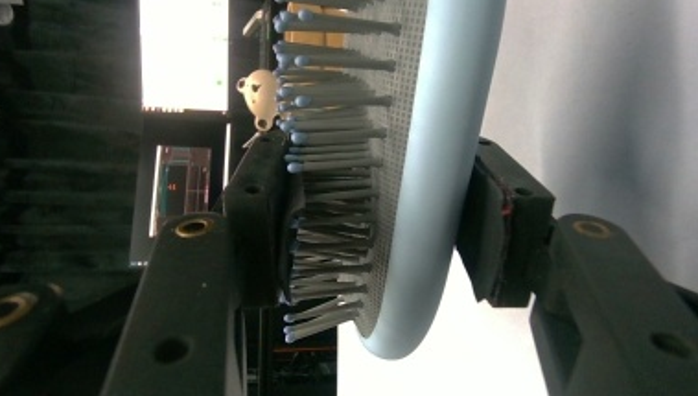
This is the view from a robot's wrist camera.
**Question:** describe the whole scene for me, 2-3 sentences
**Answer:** Two dark gripper jaws close on a light blue hairbrush, one against its bristles and the other against its smooth back. On the left the background is dark, with bright screen-like panels and a small pale animal-shaped item. The right side is a plain, pale surface with a soft shadow.

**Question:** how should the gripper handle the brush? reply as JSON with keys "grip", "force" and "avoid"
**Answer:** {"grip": "hold the smooth rim or handle if reachable", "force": "light to moderate", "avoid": "crushing or bending the bristles"}

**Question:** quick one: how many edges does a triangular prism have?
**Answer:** Nine edges

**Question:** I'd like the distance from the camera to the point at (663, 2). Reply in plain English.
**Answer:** 0.096 meters or so.

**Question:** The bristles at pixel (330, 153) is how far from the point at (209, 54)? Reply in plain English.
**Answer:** My estimate is 1.736 meters.

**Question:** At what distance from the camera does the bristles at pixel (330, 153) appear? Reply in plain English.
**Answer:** Approximately 0.098 meters.

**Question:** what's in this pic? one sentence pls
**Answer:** A light blue hairbrush with blue-tipped bristles is held between the dark jaws of a gripper.

